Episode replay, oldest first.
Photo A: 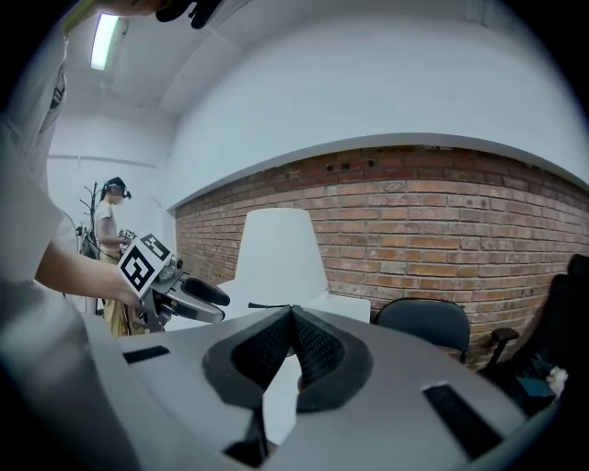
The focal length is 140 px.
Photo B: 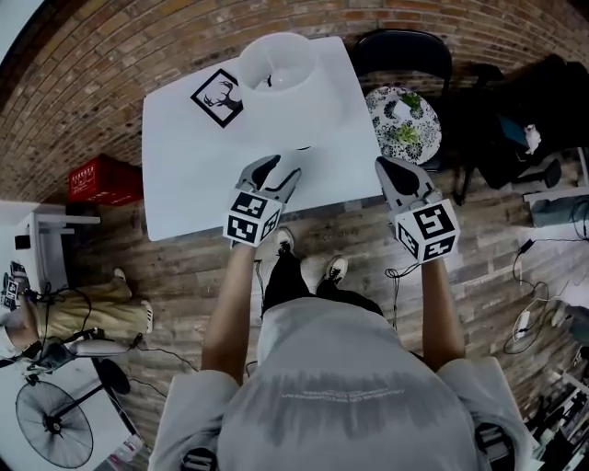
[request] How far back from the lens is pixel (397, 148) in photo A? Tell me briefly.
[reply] 47.3 centimetres or so.
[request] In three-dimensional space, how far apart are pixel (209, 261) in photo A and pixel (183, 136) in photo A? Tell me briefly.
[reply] approx 161.2 centimetres
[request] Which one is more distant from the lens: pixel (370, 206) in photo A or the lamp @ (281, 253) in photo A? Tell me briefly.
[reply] That's pixel (370, 206) in photo A.
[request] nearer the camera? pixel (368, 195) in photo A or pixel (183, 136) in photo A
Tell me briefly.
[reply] Pixel (368, 195) in photo A, I think.
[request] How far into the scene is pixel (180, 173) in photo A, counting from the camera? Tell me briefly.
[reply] It's about 126.2 centimetres away.
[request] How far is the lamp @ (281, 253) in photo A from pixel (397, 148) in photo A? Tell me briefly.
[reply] It comes to 67.8 centimetres.
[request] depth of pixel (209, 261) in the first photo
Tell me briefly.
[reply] That's 122.5 centimetres.
